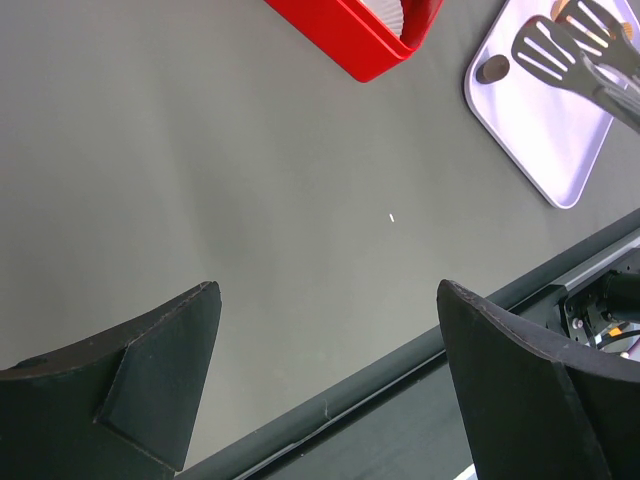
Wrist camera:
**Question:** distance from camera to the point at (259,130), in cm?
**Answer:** 30.0 cm

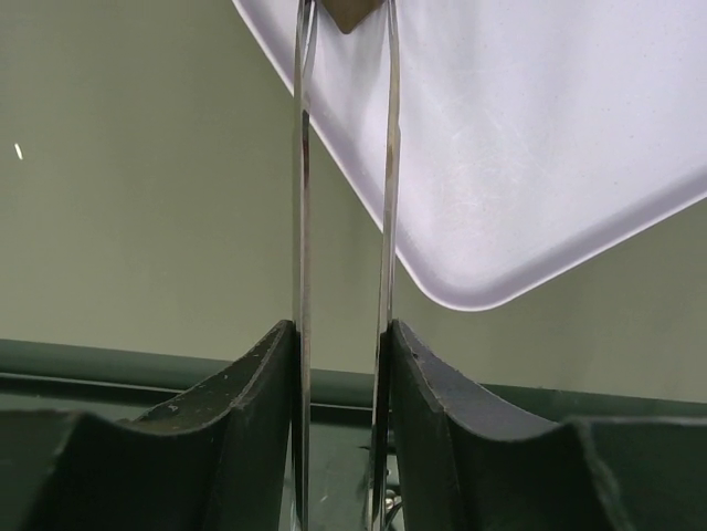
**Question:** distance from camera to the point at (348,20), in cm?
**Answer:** 18.6 cm

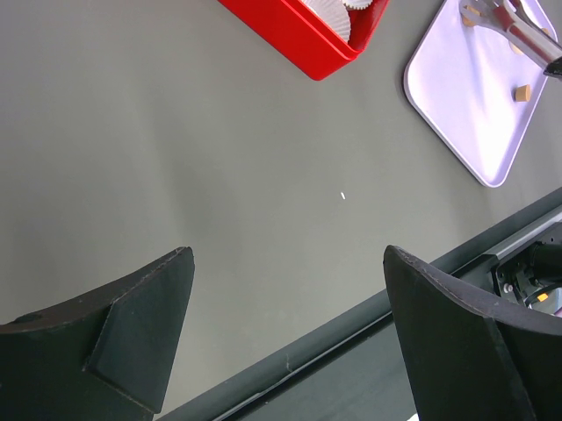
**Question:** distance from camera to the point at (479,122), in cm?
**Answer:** 46.8 cm

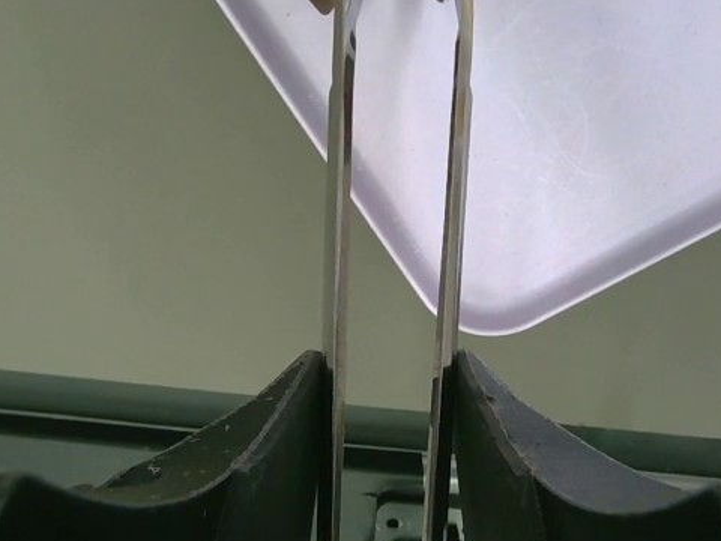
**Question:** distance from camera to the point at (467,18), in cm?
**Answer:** 21.7 cm

